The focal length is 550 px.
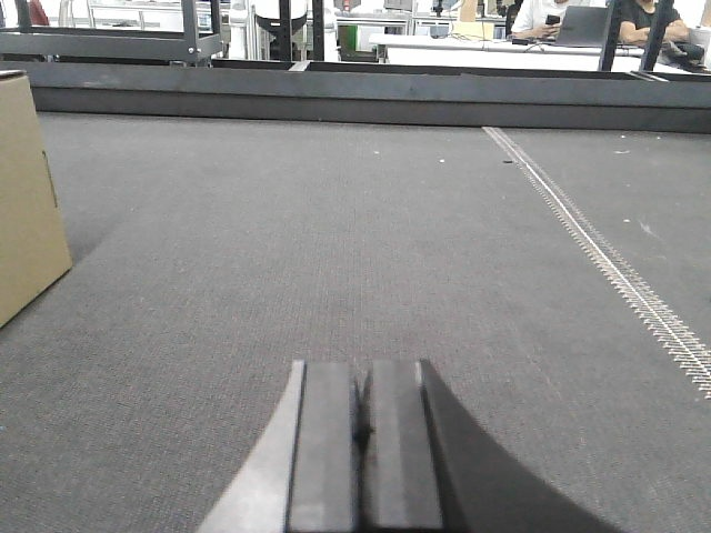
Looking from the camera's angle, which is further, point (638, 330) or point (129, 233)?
point (129, 233)

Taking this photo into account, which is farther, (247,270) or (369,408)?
(247,270)

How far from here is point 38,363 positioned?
341 millimetres

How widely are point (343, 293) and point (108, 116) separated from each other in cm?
73.5

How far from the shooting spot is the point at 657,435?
301 mm

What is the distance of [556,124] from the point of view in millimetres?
948

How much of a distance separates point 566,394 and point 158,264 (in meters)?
0.33

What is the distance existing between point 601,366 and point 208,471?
0.814 feet

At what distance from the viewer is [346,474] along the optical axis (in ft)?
0.26

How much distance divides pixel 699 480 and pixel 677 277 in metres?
0.24

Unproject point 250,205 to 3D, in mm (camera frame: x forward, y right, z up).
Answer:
(593, -113, 46)

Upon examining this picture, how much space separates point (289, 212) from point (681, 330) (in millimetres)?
365

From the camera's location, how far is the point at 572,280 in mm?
465

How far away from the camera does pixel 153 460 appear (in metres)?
0.28

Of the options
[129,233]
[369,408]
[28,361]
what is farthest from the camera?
[129,233]

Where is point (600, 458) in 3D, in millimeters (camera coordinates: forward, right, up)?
(286, 127, -108)

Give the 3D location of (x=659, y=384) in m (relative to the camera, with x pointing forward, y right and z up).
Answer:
(0.342, 0.188, -0.084)

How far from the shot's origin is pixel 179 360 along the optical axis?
34.9 centimetres

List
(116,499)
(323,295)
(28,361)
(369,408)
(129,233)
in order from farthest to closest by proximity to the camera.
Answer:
(129,233) > (323,295) > (28,361) > (116,499) > (369,408)

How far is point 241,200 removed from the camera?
23.87 inches

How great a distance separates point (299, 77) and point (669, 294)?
2.216 feet

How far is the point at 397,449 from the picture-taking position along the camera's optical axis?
3.30 inches

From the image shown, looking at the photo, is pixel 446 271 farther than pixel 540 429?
Yes
